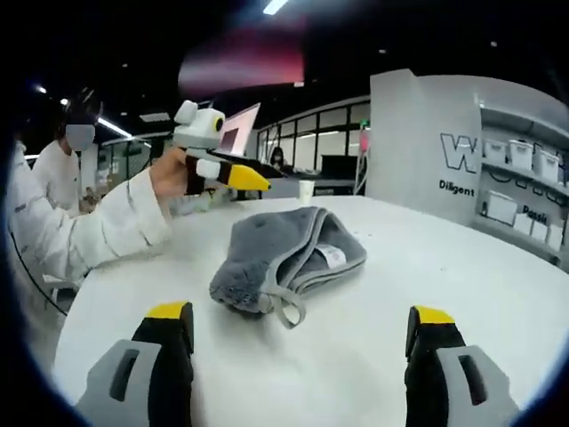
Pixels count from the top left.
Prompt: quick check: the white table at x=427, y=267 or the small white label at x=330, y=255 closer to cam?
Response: The small white label

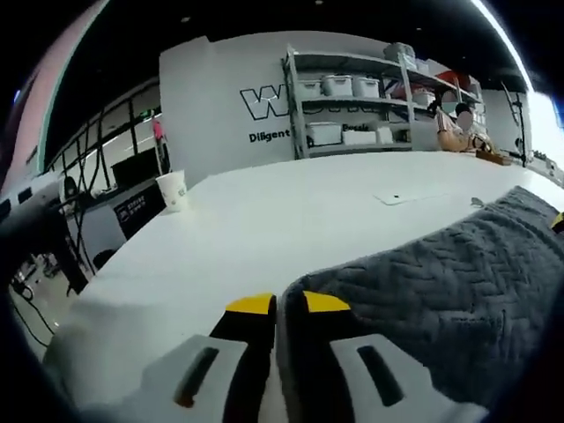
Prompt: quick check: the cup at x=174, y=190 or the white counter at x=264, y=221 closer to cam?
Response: The white counter

